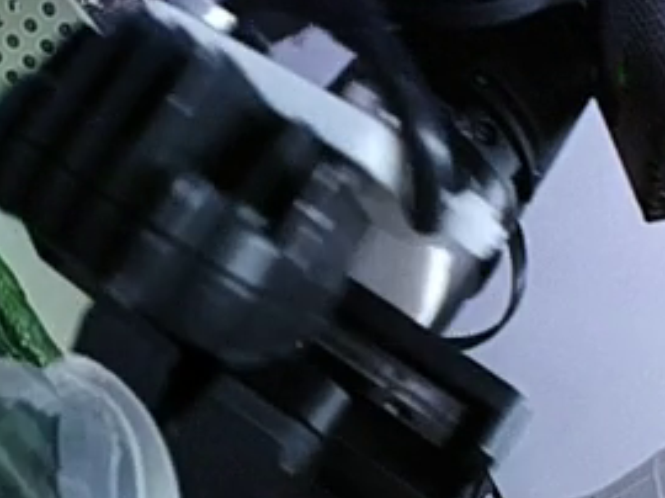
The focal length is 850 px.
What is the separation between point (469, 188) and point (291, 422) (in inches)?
2.53

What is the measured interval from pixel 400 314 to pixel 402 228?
0.050 ft

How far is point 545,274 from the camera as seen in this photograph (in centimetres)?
74.4

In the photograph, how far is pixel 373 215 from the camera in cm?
14.4

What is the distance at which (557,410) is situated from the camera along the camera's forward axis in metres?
0.78

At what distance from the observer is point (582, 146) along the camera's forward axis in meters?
0.70

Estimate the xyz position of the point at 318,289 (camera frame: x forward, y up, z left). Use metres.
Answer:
(0.132, -0.006, 0.002)

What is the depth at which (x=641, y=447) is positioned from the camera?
29.98 inches

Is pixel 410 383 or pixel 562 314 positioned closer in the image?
pixel 410 383

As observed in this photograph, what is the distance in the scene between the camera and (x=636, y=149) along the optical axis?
18.8 centimetres

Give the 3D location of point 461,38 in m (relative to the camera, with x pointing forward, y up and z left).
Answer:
(0.183, 0.046, -0.030)

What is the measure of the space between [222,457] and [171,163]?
5.0 centimetres

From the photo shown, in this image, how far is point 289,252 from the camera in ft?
0.42

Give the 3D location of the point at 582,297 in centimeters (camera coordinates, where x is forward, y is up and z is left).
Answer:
(73.9, -4.3, -22.5)

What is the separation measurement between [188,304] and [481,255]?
0.07 metres

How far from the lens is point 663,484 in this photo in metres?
0.46

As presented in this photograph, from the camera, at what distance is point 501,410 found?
144 mm

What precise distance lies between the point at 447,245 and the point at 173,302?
0.06 metres
